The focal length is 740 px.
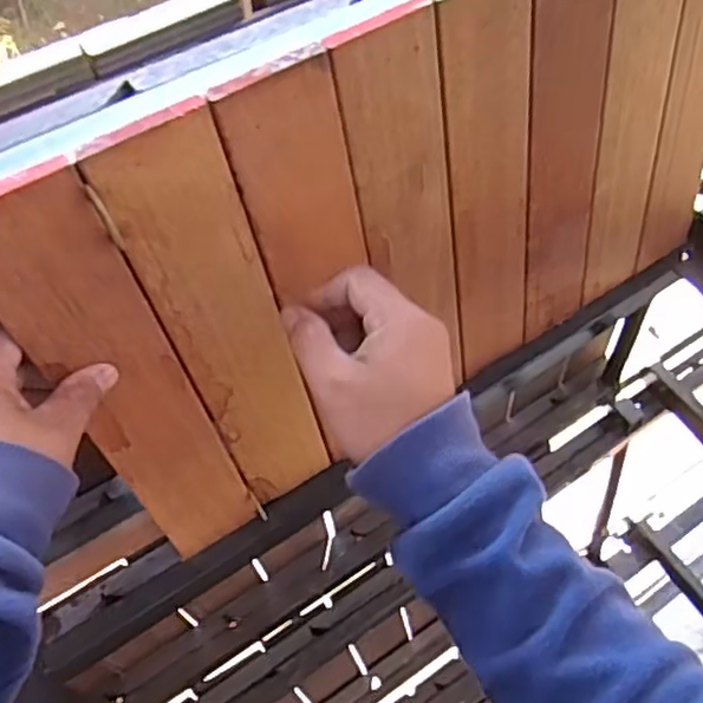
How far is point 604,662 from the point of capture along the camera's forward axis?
1.071 ft

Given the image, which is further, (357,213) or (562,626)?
(357,213)

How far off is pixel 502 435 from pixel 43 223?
0.602 m

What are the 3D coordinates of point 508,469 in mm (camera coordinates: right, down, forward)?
(77, 58, 364)

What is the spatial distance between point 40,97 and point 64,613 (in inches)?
14.62

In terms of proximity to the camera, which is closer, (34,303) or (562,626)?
(562,626)

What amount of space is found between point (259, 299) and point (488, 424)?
451 mm

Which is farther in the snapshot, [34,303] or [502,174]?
[502,174]

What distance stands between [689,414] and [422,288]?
0.500m

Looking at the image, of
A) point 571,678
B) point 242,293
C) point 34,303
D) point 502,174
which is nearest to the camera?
point 571,678

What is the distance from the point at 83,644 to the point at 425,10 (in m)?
0.484

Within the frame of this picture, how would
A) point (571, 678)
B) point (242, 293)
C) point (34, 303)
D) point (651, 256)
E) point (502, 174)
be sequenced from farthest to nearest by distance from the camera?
point (651, 256) → point (502, 174) → point (242, 293) → point (34, 303) → point (571, 678)

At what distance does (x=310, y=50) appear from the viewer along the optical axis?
374mm

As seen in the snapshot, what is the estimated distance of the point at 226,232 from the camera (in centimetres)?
40.9

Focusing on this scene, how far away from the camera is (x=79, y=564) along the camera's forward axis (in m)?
0.543

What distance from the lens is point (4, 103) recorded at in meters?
0.384

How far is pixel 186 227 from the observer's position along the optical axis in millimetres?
395

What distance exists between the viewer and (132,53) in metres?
0.400

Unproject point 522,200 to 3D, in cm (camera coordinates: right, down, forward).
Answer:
(12.4, -11.0, 53.4)

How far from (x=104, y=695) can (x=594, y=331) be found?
24.55 inches

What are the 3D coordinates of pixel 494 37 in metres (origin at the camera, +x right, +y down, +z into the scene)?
(0.082, -0.181, 0.424)

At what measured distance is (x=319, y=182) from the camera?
422mm

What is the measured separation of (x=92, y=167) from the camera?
34.7 cm
